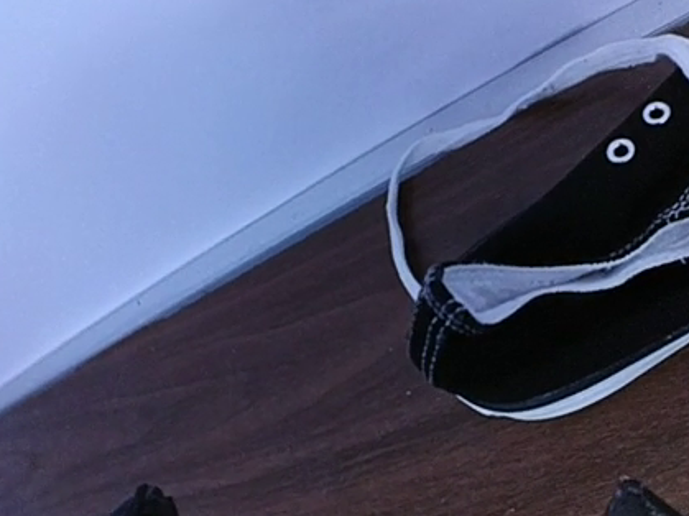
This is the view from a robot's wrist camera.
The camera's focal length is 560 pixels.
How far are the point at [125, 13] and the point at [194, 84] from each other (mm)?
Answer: 42 mm
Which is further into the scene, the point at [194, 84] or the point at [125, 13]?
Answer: the point at [194, 84]
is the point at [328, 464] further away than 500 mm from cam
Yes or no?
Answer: no
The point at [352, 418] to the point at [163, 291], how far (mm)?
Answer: 139 mm
